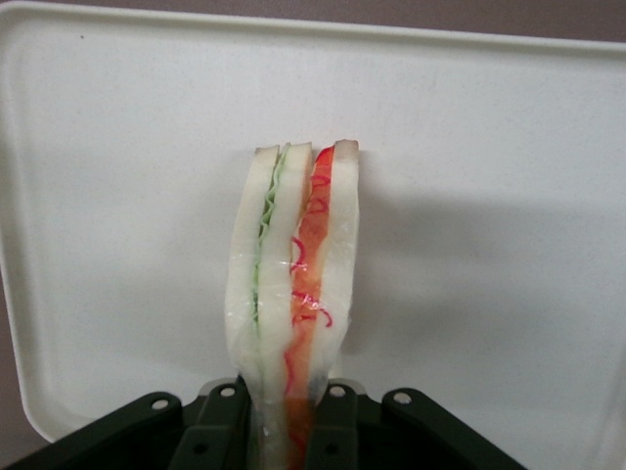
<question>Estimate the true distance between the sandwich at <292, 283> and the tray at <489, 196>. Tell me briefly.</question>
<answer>About 12.2 centimetres apart.</answer>
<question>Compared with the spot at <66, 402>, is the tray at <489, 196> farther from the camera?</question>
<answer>No</answer>
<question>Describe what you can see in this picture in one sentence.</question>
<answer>A black two-fingered gripper is at a wrapped white-bread sandwich with green and orange-red fillings, over an otherwise empty off-white tray.</answer>
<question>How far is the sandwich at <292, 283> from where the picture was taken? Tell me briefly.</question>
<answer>It's about 13.9 centimetres away.</answer>
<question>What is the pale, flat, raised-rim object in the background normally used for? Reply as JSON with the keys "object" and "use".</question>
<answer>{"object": "tray", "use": "holding or carrying items such as food"}</answer>
